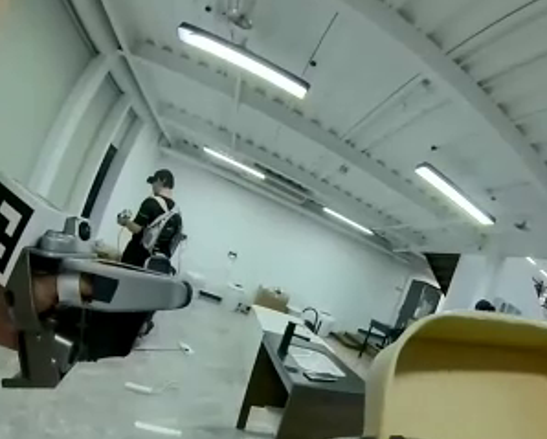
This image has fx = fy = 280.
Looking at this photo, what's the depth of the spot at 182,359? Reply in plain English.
The spot at 182,359 appears at a camera distance of 8.9 feet.
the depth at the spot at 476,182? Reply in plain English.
The depth at the spot at 476,182 is 8.7 feet.
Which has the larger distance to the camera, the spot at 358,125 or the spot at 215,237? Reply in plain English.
Between the spot at 215,237 and the spot at 358,125, the one that lies farther from the camera is the spot at 215,237.
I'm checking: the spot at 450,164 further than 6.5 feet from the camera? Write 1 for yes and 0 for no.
1
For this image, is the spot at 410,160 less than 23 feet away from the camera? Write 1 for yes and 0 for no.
1
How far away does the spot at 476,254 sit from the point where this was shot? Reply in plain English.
The picture puts the spot at 476,254 at a depth of 12.3 feet.
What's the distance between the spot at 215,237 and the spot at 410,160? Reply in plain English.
From the spot at 215,237 to the spot at 410,160 it is 13.9 feet.
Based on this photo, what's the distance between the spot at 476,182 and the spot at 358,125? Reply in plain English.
The vector from the spot at 476,182 to the spot at 358,125 has a length of 4.8 feet.
